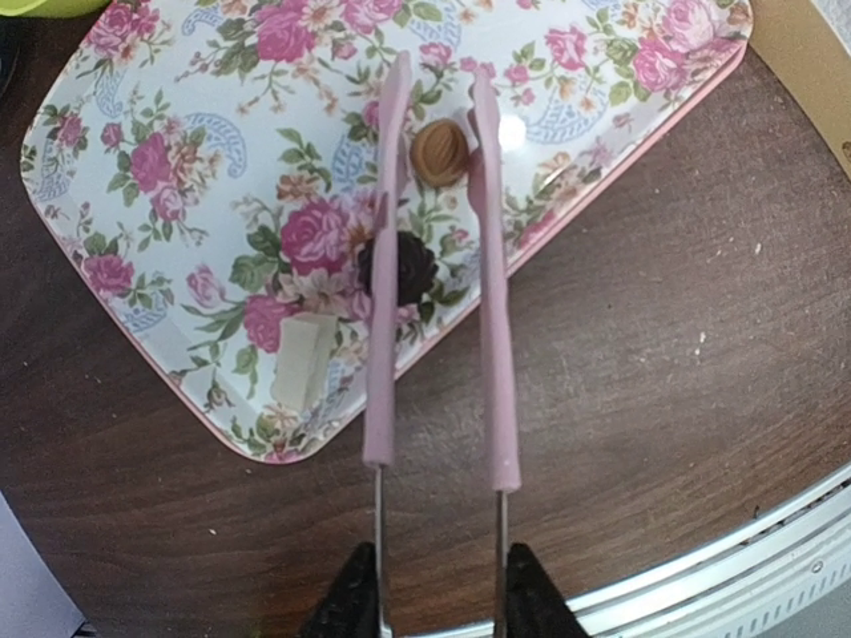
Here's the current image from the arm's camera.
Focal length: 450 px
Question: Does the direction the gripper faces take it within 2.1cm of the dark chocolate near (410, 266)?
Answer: No.

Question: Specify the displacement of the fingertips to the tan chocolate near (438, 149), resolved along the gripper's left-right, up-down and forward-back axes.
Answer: 0.2cm left, 8.4cm up and 10.0cm forward from the fingertips.

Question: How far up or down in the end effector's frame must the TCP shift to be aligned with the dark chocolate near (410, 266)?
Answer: In the gripper frame, the vertical correction needed to align with the dark chocolate near (410, 266) is 4.1cm up.

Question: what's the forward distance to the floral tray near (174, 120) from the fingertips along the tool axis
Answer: Around 11.5cm to go.

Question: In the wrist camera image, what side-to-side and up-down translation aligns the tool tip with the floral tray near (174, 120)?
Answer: The offset is 11.5cm left and 10.5cm up.

